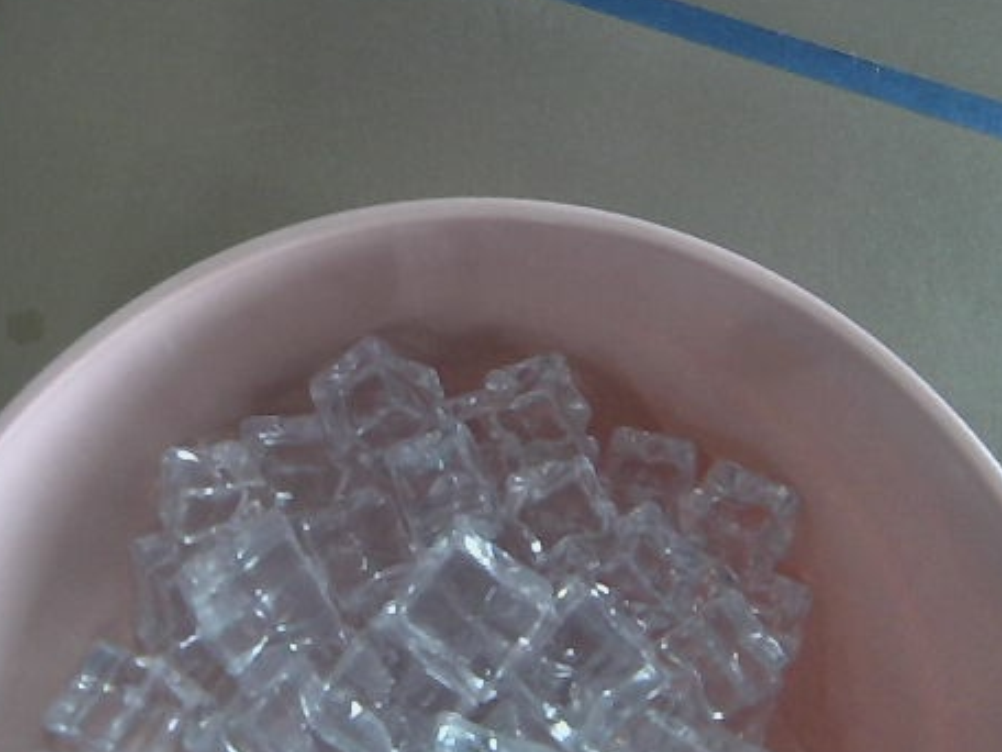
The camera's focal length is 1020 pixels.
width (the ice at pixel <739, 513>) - 2.2 centimeters
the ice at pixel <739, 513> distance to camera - 21.7 centimeters
